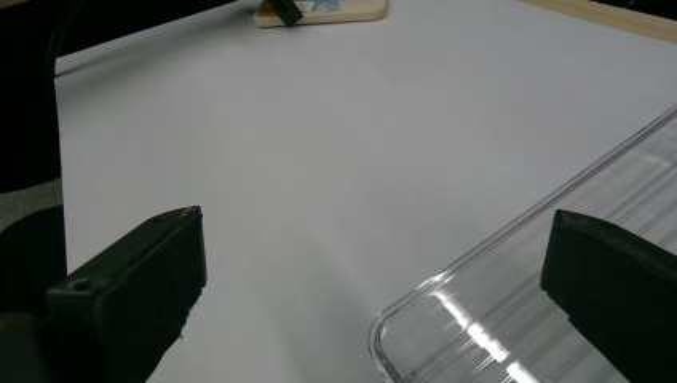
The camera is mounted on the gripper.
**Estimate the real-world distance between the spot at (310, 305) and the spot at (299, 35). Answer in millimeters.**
335 millimeters

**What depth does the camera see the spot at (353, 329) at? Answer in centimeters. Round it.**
18 centimeters

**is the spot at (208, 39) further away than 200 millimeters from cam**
Yes

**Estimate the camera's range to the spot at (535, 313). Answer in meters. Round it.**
0.17 meters

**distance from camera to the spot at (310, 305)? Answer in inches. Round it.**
7 inches

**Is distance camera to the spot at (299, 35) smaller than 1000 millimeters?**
Yes

